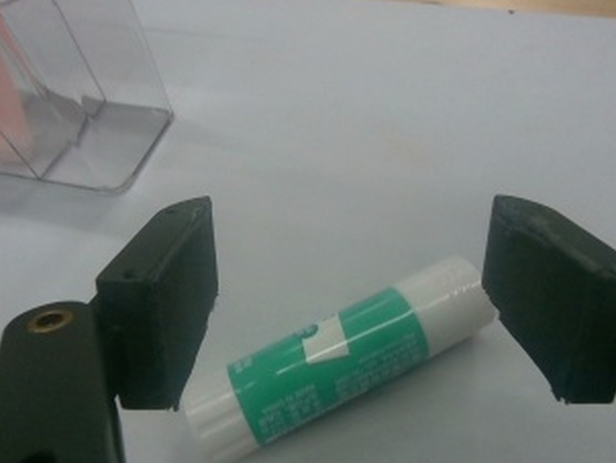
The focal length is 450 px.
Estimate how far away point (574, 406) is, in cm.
14.0
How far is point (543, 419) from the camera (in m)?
0.139
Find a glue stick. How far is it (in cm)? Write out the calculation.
Location: (347, 357)
Endpoints: (320, 321), (358, 395)
Apparent span = √((358 − 320)² + (395 − 321)²) = 83 px
Physical span ≈ 2.4 cm
Depth = focal length × physical span ÷ apparent span = 450 × 2.4 ÷ 83 = 13.0 cm
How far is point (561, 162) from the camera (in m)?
0.201
